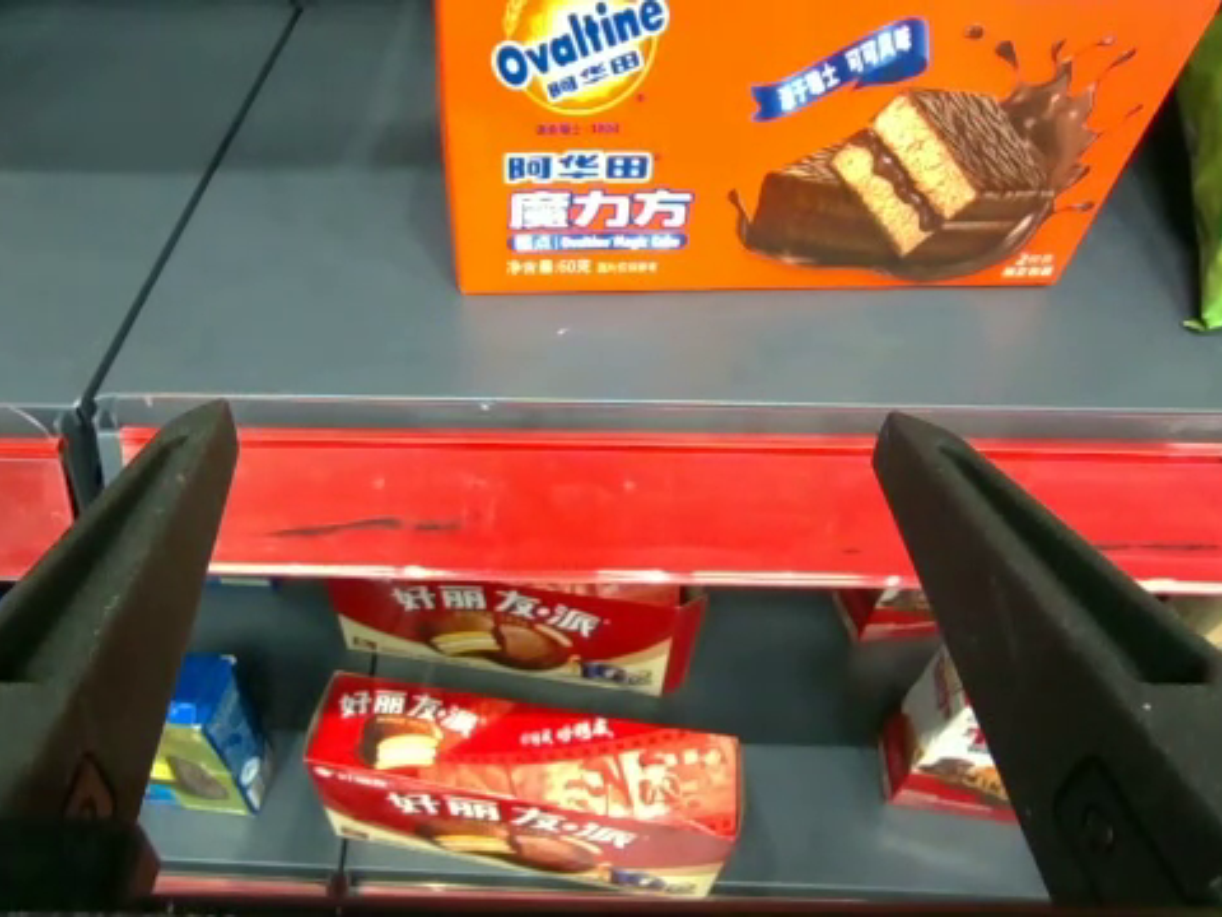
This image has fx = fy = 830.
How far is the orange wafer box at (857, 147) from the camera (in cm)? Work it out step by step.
Physical size: about 17.6 cm
Endpoints: (444, 147), (1134, 147)
Apparent size = 1134 - 444 = 690 px
Depth = focal length * physical size / apparent size = 830 * 17.6 / 690 = 21.2 cm
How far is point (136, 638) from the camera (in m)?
0.086
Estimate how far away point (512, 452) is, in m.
0.213
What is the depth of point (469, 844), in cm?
51.2
